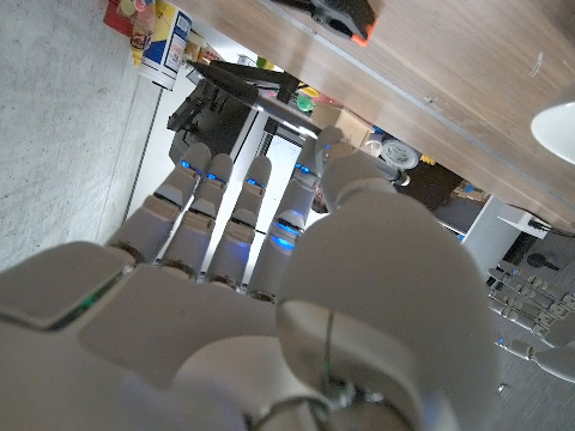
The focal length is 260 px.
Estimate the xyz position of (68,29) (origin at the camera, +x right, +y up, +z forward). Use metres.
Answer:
(-0.537, 0.421, 0.618)

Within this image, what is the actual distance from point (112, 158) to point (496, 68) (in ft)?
5.119

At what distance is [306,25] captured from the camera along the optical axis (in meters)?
0.360

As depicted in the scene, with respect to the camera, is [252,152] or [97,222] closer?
[97,222]

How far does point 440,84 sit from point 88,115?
3.416 feet

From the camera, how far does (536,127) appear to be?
0.643 ft

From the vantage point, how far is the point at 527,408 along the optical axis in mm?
1864

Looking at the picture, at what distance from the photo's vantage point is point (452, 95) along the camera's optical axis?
0.365 m

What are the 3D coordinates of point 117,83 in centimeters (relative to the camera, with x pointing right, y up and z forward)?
(-71.2, 51.1, 106.8)

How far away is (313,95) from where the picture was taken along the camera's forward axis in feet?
2.674

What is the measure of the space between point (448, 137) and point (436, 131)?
1.05 inches

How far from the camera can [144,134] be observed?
197.1 cm

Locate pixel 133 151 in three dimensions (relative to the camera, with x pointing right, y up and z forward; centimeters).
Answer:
(-109.3, 41.8, 180.3)

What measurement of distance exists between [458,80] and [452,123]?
15.4 cm

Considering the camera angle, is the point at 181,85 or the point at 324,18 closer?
the point at 324,18

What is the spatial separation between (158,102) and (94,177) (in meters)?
1.177

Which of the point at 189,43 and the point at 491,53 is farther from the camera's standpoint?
the point at 189,43

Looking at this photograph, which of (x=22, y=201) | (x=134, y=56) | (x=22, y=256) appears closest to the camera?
(x=22, y=201)

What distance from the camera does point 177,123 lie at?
2.961 ft

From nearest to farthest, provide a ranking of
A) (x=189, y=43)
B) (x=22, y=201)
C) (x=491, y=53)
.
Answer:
(x=491, y=53), (x=22, y=201), (x=189, y=43)

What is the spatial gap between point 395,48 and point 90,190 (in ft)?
4.355

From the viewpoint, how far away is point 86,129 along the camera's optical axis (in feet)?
2.969

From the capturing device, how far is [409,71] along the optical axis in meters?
0.354
